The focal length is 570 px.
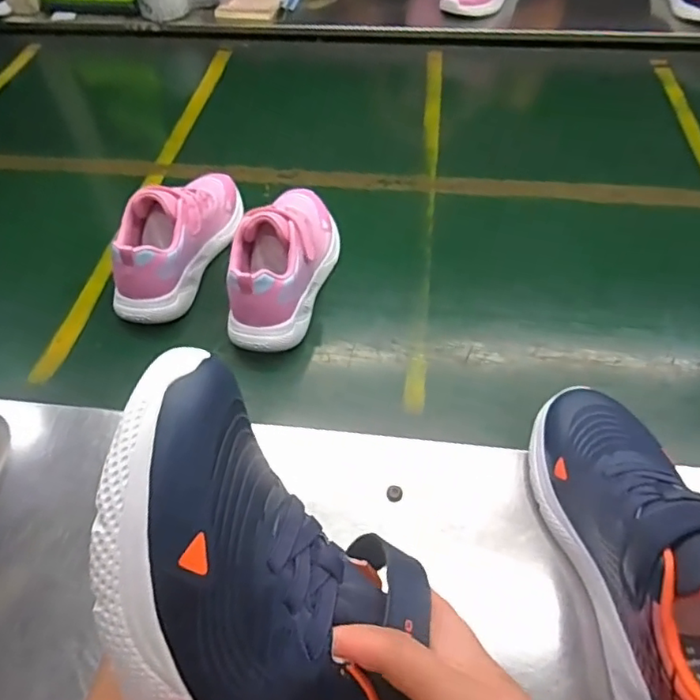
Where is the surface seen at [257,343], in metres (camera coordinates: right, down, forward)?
(-0.085, -0.006, 0.526)

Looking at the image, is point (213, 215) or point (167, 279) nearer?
point (167, 279)

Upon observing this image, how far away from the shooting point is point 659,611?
0.948 ft

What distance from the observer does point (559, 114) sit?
103.1cm

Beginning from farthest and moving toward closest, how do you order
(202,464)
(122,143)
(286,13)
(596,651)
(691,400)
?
(122,143) → (286,13) → (691,400) → (596,651) → (202,464)

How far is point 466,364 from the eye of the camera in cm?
53.4

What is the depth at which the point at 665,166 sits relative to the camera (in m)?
0.954

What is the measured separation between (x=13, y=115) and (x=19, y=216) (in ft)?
1.483

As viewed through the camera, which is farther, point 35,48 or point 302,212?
point 35,48

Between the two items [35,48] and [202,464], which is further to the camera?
[35,48]

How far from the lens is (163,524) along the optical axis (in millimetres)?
208

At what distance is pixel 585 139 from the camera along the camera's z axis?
3.344 ft

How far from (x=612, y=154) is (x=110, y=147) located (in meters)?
0.926

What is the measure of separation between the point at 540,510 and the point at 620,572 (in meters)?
0.089

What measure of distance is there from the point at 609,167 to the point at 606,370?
0.638 meters

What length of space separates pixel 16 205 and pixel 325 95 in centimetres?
62.7

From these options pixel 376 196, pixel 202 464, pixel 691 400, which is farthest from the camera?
pixel 376 196

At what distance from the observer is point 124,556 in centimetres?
20.2

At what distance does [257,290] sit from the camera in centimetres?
49.9

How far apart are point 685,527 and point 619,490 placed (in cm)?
4.6

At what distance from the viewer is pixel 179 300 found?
572mm

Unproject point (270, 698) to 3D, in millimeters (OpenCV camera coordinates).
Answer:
(-32, 139, 229)

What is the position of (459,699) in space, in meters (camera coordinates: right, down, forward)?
(0.040, 0.128, 0.209)
